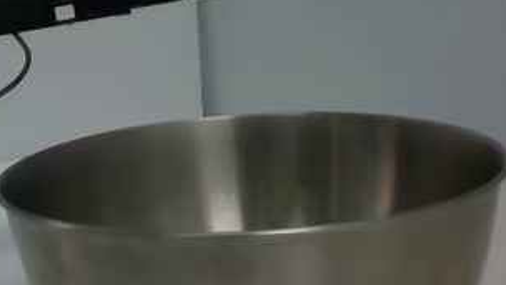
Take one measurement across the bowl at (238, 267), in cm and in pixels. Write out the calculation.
Actual size ~ 18.1 cm
Edge pixels: (26, 275), (485, 260)
Apparent size = sqrt((485 - 26)**2 + (275 - 260)**2) = 459 px
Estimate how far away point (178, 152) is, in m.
0.55
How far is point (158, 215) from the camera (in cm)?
54.4
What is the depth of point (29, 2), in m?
0.53
